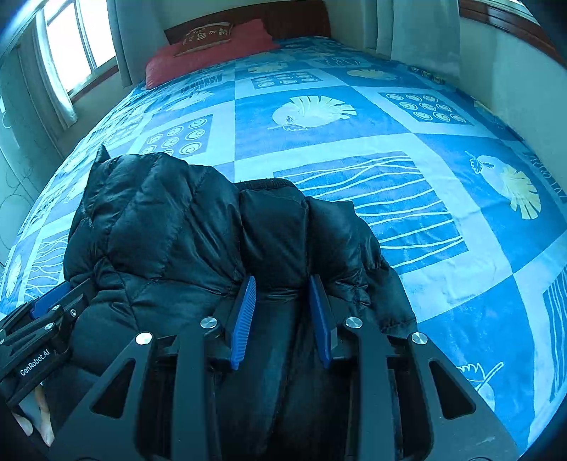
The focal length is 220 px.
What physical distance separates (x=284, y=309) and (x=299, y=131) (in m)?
0.249

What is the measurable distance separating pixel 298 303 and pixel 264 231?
43mm

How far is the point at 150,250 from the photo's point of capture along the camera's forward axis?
10.3 cm

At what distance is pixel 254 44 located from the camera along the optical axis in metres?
0.885

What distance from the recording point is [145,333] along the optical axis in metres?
0.060

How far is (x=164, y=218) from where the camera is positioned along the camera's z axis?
0.353ft

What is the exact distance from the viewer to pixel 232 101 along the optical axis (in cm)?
39.6

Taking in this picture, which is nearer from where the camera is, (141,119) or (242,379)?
(242,379)

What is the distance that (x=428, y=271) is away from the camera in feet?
0.466

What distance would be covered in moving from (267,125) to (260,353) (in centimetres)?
30.7

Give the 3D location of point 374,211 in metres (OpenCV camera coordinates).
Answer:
(0.080, -0.015, 0.183)

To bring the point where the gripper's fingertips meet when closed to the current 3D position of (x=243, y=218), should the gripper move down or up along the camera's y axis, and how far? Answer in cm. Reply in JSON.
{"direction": "up", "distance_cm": 4.2}

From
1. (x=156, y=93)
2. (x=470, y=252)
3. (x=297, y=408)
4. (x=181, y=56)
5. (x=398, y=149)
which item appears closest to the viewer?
(x=297, y=408)

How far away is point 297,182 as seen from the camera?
0.719ft

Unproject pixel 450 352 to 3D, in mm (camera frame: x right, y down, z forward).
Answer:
(117, 87, 102)

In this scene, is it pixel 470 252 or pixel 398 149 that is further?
pixel 398 149

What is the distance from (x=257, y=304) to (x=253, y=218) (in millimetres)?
47

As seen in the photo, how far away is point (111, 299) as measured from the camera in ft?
0.295

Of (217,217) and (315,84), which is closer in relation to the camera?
(217,217)

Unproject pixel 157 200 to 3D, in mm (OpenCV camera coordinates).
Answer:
(-72, -16, 109)

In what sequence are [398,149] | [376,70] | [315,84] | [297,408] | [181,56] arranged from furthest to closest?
[181,56]
[376,70]
[315,84]
[398,149]
[297,408]

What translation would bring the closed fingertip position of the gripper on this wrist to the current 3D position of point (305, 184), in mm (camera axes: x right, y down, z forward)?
(20, -81, 87)

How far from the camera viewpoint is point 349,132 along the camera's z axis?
10.49 inches

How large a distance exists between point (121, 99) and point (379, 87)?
1.903 m

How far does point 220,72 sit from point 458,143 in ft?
2.699

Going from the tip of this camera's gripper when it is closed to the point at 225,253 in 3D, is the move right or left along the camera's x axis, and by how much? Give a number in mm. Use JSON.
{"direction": "left", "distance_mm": 32}

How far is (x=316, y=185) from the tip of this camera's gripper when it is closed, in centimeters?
11.9
